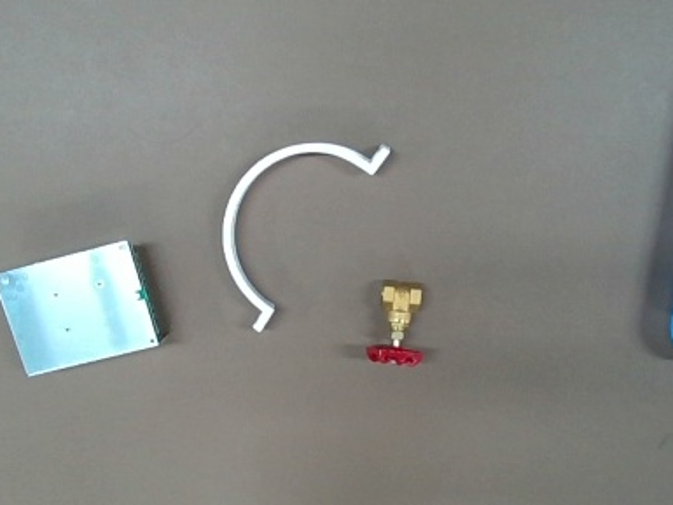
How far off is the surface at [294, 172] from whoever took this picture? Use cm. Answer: 61.5 cm.
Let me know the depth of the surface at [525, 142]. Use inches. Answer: 24.2 in.
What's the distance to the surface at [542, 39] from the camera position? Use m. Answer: 0.603 m.
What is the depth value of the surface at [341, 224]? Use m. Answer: 0.622 m.
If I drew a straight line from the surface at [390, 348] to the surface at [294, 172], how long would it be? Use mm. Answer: 180 mm.
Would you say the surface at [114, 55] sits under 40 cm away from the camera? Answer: No.
